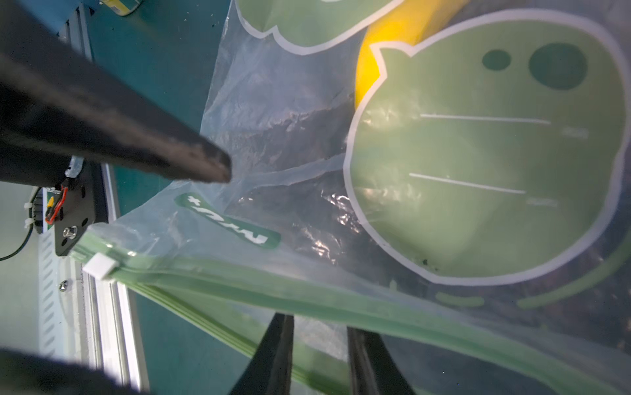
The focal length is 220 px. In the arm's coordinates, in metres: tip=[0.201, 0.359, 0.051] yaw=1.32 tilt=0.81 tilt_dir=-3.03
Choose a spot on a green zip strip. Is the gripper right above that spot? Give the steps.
Green zip strip: at (341, 301)
Spot straight below the gripper: (315, 316)
Gap right in the picture: about 0.012 m
Gap up in the picture: about 0.006 m
Picture right, in the arm's axes = (cos(yaw), sin(yaw)) = (cos(1.32), sin(1.32)) = (0.248, 0.969)
Picture up, in the arm's axes = (-sin(yaw), cos(yaw)) = (-0.969, 0.248)
Move = gap right * picture right + gap up * picture up = 0.012 * (0.248, 0.969) + 0.006 * (-0.969, 0.248) = (-0.003, 0.013) m
New position = tip + move = (0.201, 0.359) + (-0.003, 0.013) = (0.198, 0.372) m
Length of the move = sqrt((-0.003)^2 + 0.013^2) = 0.013 m
Lined up (within 0.02 m)? 0.013 < 0.02, so yes
